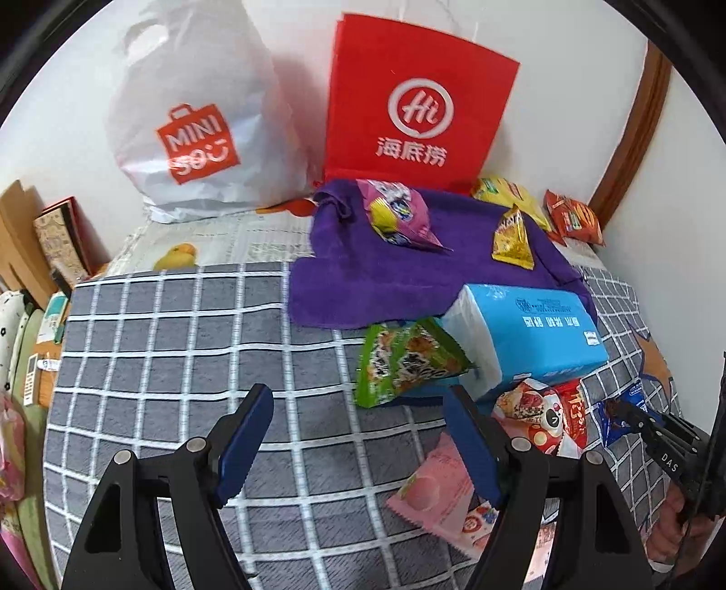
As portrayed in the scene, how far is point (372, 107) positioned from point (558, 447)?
0.390 m

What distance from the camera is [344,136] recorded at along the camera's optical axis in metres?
0.301

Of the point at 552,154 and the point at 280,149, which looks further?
the point at 552,154

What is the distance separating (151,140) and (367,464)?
0.397 metres

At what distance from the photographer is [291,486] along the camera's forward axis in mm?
152

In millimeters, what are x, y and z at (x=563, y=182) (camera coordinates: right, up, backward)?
(481, 314, -467)

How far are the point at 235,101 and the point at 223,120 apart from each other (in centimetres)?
2.6

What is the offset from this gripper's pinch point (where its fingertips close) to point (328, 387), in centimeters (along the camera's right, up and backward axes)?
(-2.2, -1.8, -7.1)

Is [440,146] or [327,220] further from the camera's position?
[440,146]

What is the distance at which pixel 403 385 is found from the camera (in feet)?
0.589

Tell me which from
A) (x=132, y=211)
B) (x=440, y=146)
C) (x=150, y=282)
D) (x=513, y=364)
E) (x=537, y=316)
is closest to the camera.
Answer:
(x=513, y=364)

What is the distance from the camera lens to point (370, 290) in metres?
0.216

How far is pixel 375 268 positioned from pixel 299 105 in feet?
0.961

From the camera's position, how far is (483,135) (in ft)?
0.971

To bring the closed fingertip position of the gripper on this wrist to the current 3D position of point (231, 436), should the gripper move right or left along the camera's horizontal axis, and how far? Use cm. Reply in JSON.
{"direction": "left", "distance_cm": 3.9}

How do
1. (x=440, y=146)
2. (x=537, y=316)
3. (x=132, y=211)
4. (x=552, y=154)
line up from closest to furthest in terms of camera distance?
(x=537, y=316)
(x=440, y=146)
(x=132, y=211)
(x=552, y=154)

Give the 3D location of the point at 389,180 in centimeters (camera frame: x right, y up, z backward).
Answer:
(4.3, 18.9, -35.6)

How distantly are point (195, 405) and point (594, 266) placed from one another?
0.670m

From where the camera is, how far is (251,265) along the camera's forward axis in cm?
25.5

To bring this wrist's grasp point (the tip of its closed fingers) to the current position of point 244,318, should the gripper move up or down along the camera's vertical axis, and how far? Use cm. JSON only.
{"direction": "up", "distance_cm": 3.2}

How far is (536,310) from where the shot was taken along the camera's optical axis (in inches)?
7.90

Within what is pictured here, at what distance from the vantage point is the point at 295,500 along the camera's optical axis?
0.481 ft

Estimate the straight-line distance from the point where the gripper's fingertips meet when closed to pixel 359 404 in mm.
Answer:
71

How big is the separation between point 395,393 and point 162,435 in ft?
0.570

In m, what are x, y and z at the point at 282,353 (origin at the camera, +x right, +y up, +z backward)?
(-0.060, -0.029, -0.212)

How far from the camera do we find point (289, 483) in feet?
0.504
